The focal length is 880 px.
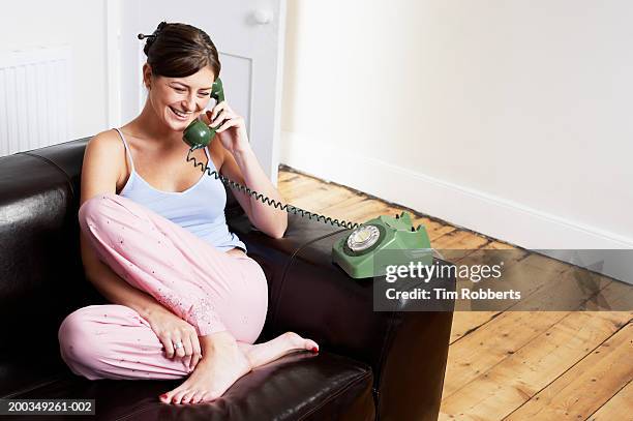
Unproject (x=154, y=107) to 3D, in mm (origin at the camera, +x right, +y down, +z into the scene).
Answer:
(-359, -230, 1944)

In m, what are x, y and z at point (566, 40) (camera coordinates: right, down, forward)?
(0.92, -0.62, 3.21)

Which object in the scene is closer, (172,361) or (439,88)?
(172,361)

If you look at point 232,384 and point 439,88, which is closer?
point 232,384

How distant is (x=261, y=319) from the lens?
1.97m

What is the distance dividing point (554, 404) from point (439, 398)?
0.54m

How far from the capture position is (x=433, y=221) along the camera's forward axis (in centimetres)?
374

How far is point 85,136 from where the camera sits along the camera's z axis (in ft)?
10.8

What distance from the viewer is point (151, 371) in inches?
67.7

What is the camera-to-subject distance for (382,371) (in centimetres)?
188

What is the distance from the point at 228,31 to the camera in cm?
332

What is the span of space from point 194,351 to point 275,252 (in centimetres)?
37

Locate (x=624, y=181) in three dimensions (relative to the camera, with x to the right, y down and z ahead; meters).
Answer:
(1.12, -0.11, 3.19)

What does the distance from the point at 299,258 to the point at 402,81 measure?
6.27 ft

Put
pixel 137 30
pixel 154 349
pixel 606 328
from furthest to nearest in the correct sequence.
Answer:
pixel 137 30, pixel 606 328, pixel 154 349

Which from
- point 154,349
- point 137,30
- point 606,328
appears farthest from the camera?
point 137,30

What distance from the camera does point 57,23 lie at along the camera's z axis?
3.07 metres

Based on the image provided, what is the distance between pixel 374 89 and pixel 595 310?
1390 millimetres

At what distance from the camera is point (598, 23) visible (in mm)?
3121

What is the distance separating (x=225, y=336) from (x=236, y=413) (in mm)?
233

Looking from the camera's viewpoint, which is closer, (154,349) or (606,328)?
(154,349)

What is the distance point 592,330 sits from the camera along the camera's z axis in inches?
116

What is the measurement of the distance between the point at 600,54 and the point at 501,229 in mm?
808
